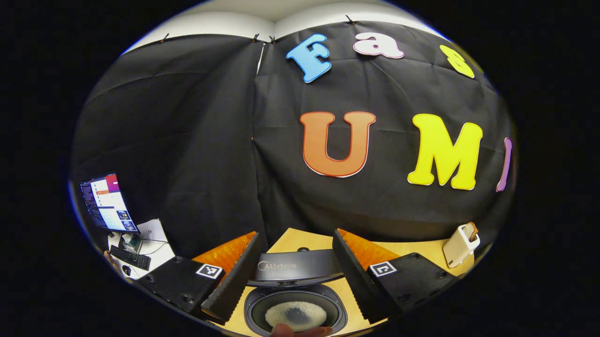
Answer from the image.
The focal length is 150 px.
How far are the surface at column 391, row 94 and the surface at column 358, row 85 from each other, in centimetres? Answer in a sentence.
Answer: A straight line from the surface at column 391, row 94 to the surface at column 358, row 85 would be 13.6 cm long.
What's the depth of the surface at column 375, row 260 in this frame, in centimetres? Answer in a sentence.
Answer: The range from the camera to the surface at column 375, row 260 is 7.6 cm.
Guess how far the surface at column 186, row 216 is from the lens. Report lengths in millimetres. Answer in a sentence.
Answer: The range from the camera to the surface at column 186, row 216 is 572 mm.
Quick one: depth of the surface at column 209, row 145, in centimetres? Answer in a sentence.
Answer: Relative to the camera, the surface at column 209, row 145 sits at a depth of 60.1 cm.
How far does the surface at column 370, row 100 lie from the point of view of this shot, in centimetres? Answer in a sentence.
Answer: From the viewpoint of this photo, the surface at column 370, row 100 is 44.5 cm away.
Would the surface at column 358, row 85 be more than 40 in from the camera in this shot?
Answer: nope
